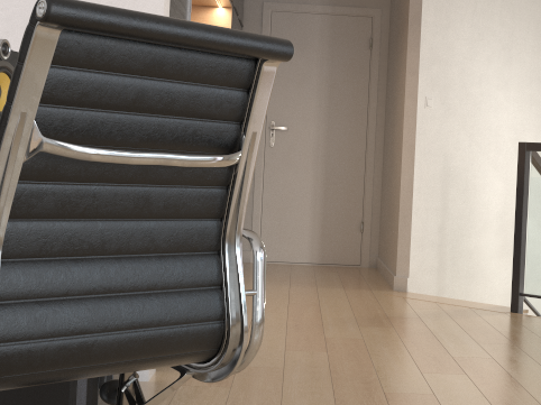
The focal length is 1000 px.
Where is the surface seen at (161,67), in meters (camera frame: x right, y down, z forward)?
(-0.17, -0.21, 1.54)

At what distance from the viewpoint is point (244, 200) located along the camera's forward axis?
173 centimetres

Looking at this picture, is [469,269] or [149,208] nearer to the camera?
[149,208]

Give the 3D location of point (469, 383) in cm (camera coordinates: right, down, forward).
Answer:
(75, 68, 374)

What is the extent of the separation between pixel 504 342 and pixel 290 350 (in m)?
1.10

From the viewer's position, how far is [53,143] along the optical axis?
4.66ft

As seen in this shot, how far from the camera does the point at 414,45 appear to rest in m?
6.54

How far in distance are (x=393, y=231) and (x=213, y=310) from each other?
533 cm

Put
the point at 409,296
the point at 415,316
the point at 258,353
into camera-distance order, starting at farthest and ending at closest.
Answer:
the point at 409,296 → the point at 415,316 → the point at 258,353

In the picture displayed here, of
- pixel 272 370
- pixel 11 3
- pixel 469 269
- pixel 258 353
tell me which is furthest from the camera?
pixel 469 269

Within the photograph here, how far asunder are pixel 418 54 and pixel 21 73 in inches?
211

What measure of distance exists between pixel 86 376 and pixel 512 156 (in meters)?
6.14

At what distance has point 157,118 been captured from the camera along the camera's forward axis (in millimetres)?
1573

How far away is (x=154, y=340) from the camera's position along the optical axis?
1.65 m

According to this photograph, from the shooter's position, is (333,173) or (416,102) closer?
(416,102)

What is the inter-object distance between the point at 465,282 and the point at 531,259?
1349 millimetres

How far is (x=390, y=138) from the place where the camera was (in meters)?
7.57

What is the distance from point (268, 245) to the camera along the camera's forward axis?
8.18 metres

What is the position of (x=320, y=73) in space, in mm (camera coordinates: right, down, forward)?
(410, -1058, 8124)

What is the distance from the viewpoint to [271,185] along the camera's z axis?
816cm

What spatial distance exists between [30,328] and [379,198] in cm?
677

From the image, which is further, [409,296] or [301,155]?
[301,155]

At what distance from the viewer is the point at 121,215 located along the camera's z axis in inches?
62.7
